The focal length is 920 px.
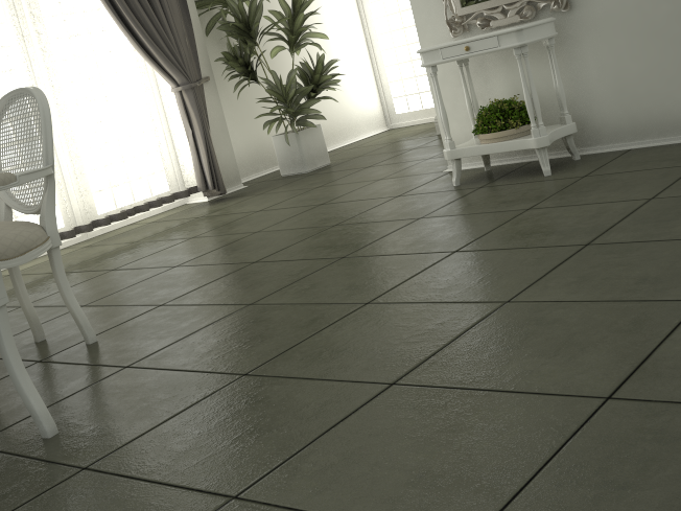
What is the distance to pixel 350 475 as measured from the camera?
203cm

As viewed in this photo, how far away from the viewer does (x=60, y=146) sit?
6479 millimetres

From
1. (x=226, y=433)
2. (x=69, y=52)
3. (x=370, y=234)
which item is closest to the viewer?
(x=226, y=433)

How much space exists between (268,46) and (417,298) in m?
5.72

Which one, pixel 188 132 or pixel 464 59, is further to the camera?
pixel 188 132

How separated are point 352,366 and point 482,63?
127 inches

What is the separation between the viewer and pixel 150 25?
22.1 ft

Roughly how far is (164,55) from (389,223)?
2965mm

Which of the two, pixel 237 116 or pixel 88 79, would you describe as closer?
pixel 88 79

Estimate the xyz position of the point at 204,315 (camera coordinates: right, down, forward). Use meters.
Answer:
(-0.55, 0.24, 3.76)

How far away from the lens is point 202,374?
3.00 meters

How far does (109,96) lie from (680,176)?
4304 mm

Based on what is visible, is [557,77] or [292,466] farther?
[557,77]

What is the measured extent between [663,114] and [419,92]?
15.2ft

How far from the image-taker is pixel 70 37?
6497 mm

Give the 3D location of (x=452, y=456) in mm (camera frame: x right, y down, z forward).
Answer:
(238, 421, 1999)

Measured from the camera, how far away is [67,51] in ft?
21.5

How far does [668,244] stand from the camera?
3.09 m

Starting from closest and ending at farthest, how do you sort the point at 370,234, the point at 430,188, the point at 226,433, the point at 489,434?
1. the point at 489,434
2. the point at 226,433
3. the point at 370,234
4. the point at 430,188

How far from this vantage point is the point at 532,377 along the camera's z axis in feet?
7.52

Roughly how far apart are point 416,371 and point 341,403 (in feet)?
0.76

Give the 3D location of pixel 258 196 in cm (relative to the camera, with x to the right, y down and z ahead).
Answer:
(-62, -44, 693)

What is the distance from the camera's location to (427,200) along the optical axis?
503 centimetres
